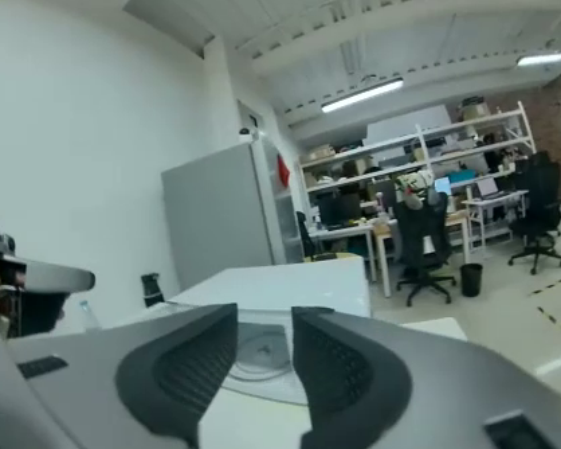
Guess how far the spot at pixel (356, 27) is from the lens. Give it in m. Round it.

about 1.5 meters

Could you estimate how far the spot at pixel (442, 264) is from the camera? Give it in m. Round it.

about 1.6 meters

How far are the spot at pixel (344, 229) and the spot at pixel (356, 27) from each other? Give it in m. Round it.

about 2.4 meters

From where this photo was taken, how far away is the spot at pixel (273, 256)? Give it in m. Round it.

about 0.8 meters

